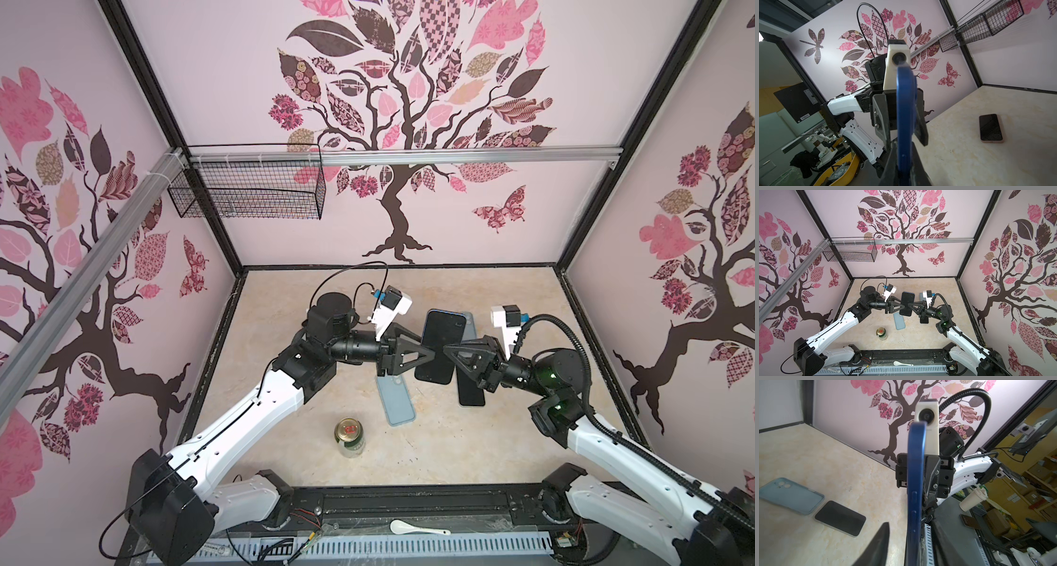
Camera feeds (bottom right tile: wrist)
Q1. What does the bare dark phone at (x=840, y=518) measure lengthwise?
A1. Best guess, 147 millimetres.

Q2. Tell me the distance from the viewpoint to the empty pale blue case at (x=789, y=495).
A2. About 334 millimetres.

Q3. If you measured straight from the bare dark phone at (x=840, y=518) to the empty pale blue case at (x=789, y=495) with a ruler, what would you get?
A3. ~169 millimetres

